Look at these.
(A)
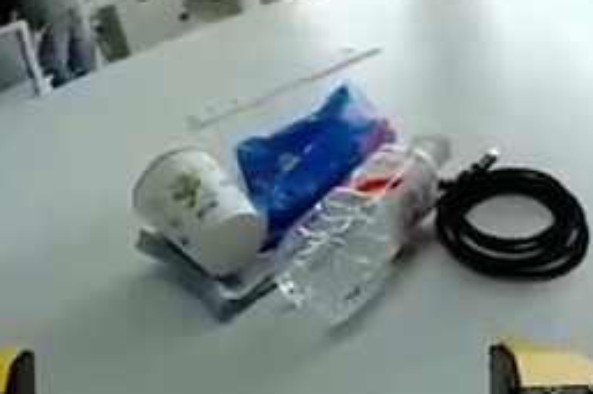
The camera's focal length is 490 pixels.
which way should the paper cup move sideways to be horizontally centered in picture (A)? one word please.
right
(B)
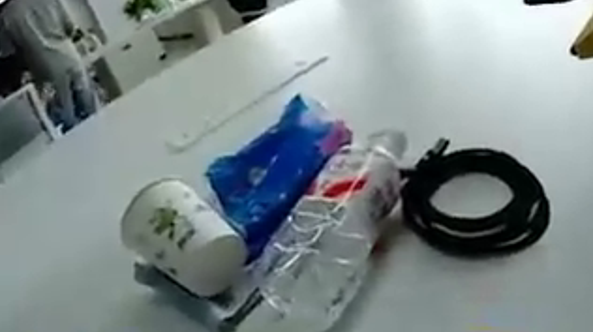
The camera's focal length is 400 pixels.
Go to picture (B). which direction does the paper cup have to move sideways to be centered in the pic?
right
